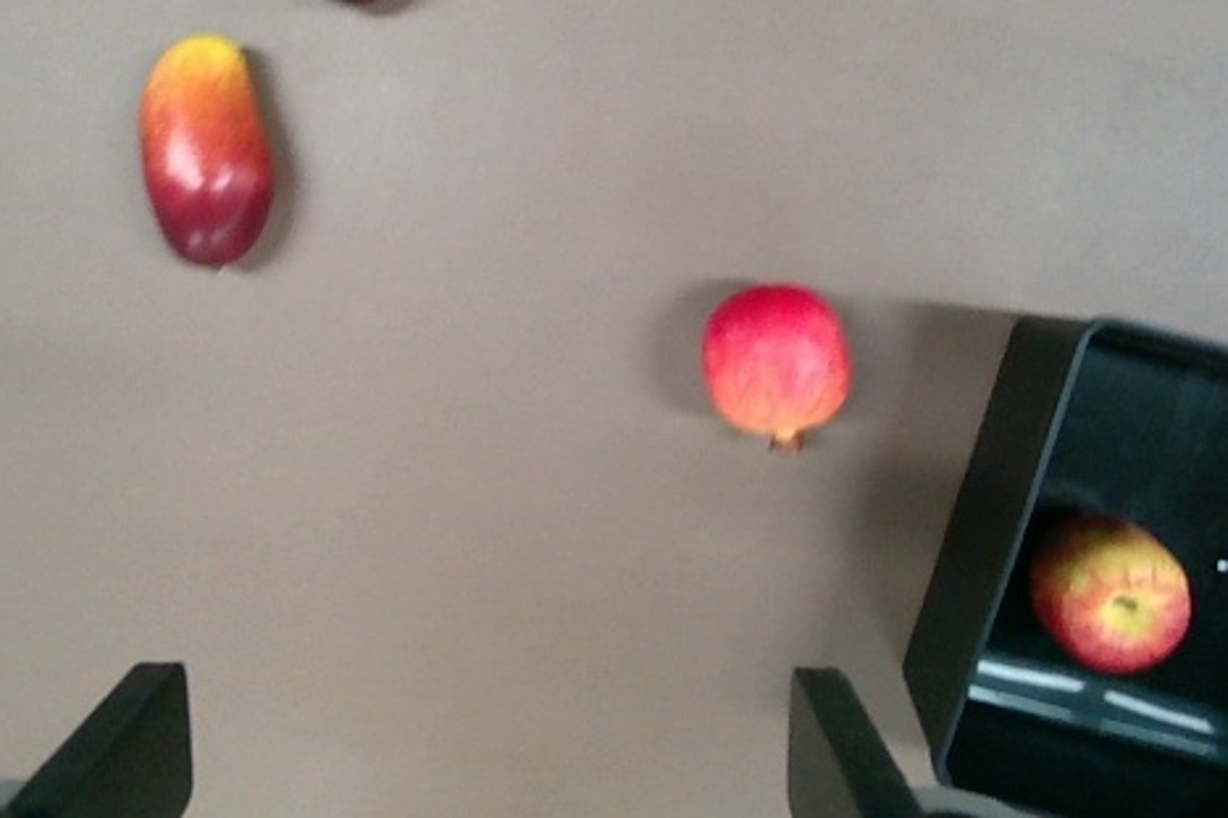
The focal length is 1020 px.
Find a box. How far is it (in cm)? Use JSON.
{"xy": [992, 535], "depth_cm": 50.4}
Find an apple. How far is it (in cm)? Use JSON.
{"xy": [1110, 593], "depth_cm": 50.5}
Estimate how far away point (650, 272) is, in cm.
56.5
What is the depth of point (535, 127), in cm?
55.9
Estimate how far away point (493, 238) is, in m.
0.569
